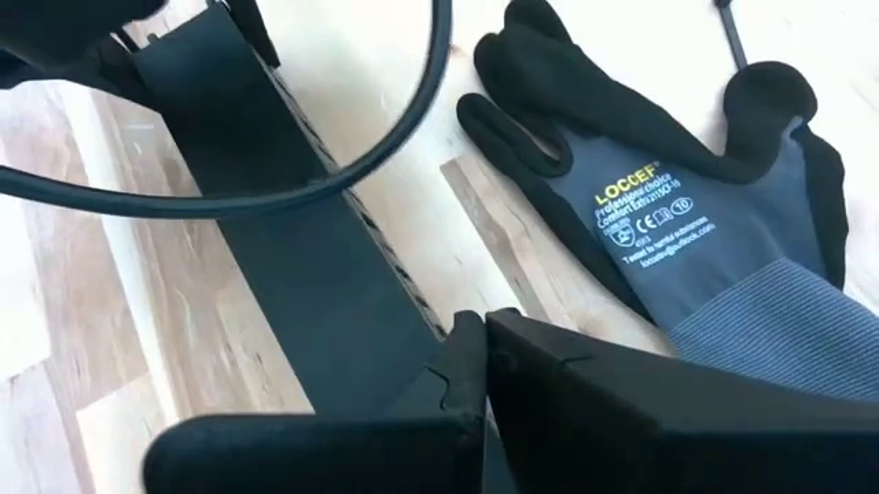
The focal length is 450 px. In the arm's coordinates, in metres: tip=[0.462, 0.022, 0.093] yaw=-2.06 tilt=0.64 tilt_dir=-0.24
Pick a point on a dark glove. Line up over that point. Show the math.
Dark glove: at (646, 206)
Going straight down, the gripper lands at: (503, 347)
Gap right in the picture ≈ 0.065 m
Gap up in the picture ≈ 0.059 m
Picture right, in the arm's axes = (cos(yaw), sin(yaw)) = (cos(-2.06), sin(-2.06)) = (-0.470, -0.883)
Picture up, in the arm's axes = (-sin(yaw), cos(yaw)) = (0.883, -0.470)
Move = gap right × picture right + gap up × picture up = 0.065 × (-0.470, -0.883) + 0.059 × (0.883, -0.470) = (0.022, -0.085) m
Target = tip + move = (0.462, 0.022) + (0.022, -0.085) = (0.484, -0.063) m
Distance to move = √(0.022² + (-0.085)²) = 0.088 m
Already lined up (within 0.02 m)? 0.088 ≥ 0.02, so no
